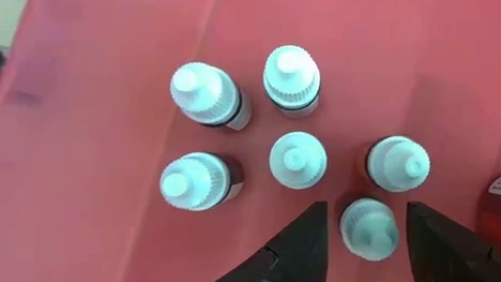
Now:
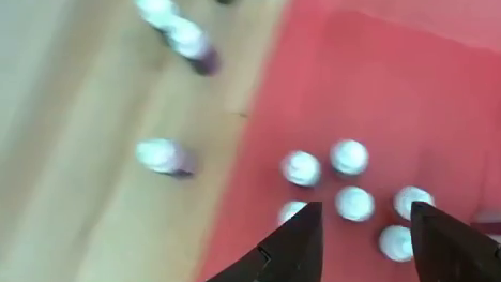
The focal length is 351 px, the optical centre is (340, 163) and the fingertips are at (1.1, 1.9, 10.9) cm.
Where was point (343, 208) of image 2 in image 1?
[280, 166]
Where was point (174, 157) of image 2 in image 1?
out of view
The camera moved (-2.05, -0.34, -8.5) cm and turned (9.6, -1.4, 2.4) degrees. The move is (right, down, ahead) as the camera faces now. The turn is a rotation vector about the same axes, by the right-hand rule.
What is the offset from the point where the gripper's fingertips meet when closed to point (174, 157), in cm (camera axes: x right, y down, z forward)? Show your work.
Same point in image 1: out of view, so can't triangulate
Depth by eye ≈ 18.6 cm
Right of the camera = (x − centre x) × depth / focal length = (174 − 340) × 18.6 / 351 = -8.8 cm
Down from the camera = (y − centre y) × depth / focal length = (157 − 163) × 18.6 / 351 = -0.3 cm
From the fingertips = (right, down, depth) − fingertips = (-8.8, -0.3, 18.6) − (1.1, 1.9, 10.9) = (-9.9, -2.2, 7.7) cm
Would the fingertips close on that exact spot? no
